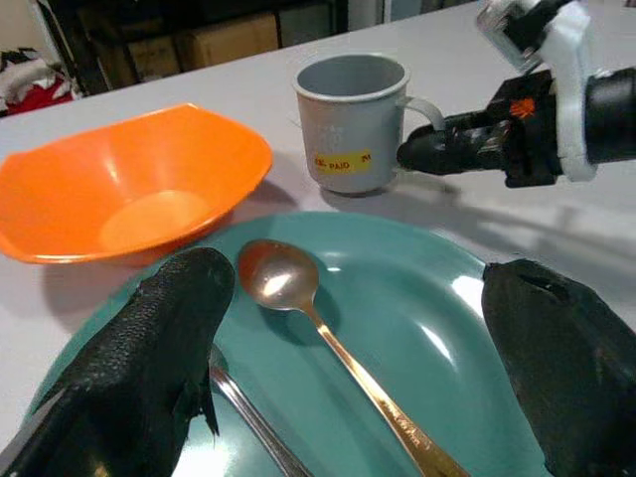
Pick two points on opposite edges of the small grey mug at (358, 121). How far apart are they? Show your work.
Real size: about 9.3 cm
Opposite edges: (302, 132), (437, 108)
Size in pixels = sqrt((437 - 302)^2 + (132 - 108)^2) = 137 px
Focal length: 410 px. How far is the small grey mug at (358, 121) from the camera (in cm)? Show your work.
Depth = focal length * real size / size in pixels = 410 * 9.3 / 137 = 27.8 cm
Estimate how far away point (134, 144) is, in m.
0.33
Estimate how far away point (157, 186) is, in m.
0.33
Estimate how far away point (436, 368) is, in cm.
19.1
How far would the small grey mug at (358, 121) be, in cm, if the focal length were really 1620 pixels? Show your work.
Depth = focal length * real size / size in pixels = 1620 * 9.3 / 137 = 110.0 cm
